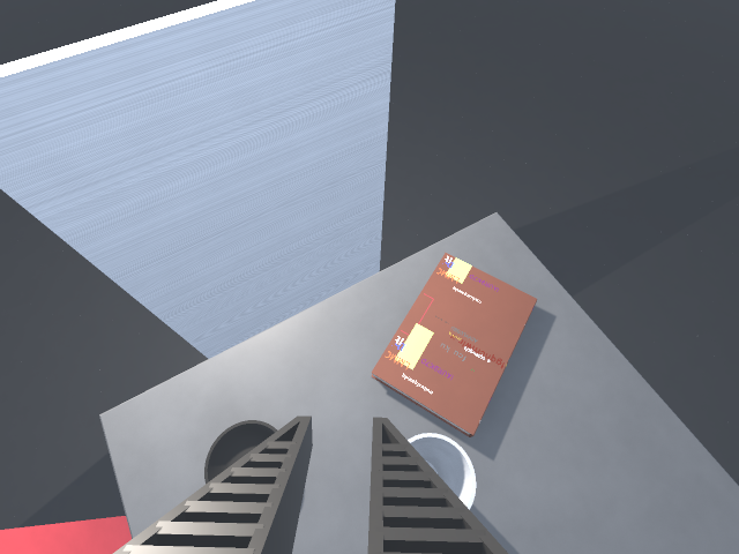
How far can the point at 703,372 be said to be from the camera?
1.206 metres

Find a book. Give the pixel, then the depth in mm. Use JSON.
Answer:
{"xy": [455, 343], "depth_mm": 444}

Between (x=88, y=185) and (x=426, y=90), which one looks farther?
(x=426, y=90)

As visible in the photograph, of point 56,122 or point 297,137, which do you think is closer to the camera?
point 56,122

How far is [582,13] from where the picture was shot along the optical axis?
2.034 meters

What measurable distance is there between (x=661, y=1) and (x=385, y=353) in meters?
2.664

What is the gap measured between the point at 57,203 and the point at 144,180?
109 millimetres

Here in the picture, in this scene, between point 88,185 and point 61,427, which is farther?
point 61,427

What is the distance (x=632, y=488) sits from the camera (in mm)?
396

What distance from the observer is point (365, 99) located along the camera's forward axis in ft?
2.189

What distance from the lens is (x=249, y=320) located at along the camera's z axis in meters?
1.065

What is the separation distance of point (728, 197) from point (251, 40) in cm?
178.0

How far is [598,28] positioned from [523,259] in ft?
6.871

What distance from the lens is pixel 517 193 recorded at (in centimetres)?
151.0

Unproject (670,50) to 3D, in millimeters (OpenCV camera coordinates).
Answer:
(1403, -1059, 1903)

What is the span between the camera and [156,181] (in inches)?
23.07

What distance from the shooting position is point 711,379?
1.197m

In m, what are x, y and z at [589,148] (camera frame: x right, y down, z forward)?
(0.871, -0.510, 1.616)
